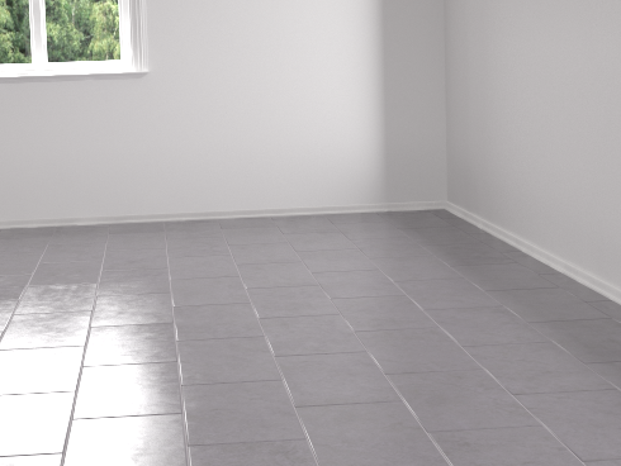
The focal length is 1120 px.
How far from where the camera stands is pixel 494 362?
11.6ft

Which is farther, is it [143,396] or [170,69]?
[170,69]

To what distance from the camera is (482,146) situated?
19.2 ft

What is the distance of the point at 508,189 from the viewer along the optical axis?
5.47 metres

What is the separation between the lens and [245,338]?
384 cm

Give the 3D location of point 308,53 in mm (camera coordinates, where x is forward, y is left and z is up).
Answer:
(6349, 10, 1019)

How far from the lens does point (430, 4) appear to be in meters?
6.40

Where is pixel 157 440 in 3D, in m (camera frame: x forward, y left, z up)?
(2.88, 0.39, -0.53)

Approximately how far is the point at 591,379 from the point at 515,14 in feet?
7.73

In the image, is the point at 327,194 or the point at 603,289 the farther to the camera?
the point at 327,194

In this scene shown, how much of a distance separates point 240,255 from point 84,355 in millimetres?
1722

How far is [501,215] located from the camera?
5.62 m

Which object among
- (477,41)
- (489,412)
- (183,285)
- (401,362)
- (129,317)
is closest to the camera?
(489,412)

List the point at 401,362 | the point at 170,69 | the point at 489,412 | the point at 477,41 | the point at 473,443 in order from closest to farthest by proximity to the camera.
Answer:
1. the point at 473,443
2. the point at 489,412
3. the point at 401,362
4. the point at 477,41
5. the point at 170,69

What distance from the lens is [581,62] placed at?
4483 millimetres

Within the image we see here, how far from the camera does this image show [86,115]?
6223 mm

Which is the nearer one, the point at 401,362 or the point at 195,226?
the point at 401,362

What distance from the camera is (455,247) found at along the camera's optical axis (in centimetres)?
541

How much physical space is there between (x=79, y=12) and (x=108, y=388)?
3547mm

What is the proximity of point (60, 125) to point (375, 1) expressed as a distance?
6.30 feet

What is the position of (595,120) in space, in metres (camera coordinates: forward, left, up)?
(4.39, -1.09, 0.43)

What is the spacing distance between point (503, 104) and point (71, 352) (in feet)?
8.74

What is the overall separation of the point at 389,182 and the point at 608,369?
3.20m
